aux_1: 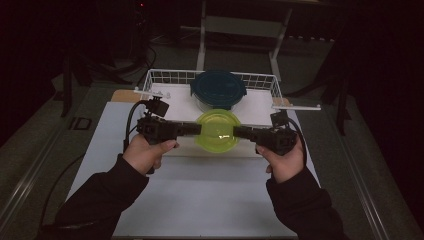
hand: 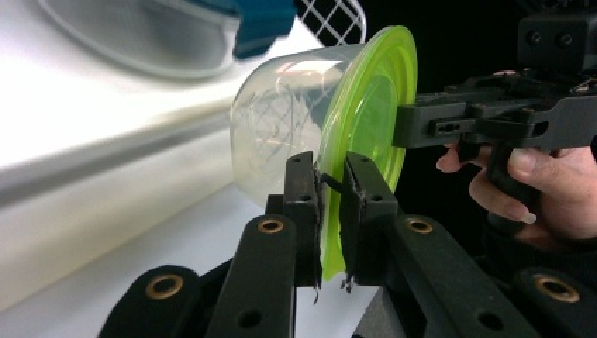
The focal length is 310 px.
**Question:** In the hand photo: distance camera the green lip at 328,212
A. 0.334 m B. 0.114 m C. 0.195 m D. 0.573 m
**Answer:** B

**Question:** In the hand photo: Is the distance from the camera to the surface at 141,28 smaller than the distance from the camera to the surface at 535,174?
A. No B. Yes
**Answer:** A

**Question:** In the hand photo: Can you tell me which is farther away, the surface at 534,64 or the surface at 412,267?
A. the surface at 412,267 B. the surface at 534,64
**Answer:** B

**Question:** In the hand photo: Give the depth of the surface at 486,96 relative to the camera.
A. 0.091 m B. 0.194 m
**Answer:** B

